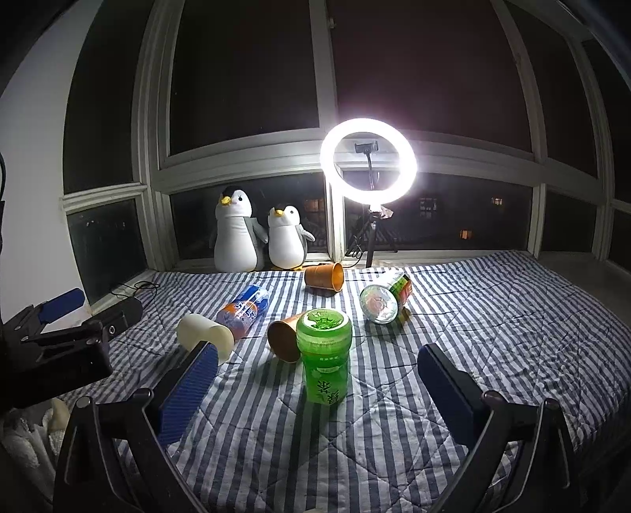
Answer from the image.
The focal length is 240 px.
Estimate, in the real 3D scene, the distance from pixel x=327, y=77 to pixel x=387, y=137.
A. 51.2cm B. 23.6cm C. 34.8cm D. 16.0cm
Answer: C
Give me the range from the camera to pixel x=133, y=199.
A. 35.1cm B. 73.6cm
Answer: B
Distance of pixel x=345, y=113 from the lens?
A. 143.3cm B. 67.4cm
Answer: B
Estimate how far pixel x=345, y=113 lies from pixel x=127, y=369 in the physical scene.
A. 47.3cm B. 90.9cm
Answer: B
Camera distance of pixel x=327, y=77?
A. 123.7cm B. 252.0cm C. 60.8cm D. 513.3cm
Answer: C
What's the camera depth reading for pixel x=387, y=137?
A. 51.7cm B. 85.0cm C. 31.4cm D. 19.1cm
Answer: A
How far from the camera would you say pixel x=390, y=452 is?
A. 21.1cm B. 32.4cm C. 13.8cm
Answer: A
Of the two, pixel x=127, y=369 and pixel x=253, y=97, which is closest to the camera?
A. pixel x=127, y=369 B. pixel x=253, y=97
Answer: A
